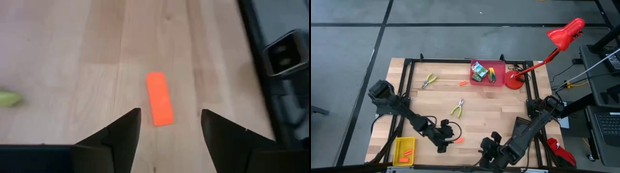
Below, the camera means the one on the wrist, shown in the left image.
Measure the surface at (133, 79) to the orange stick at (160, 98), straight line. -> 39 millimetres
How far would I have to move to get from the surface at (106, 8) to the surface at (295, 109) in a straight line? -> 280 millimetres
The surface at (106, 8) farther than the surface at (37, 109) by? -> 62 millimetres
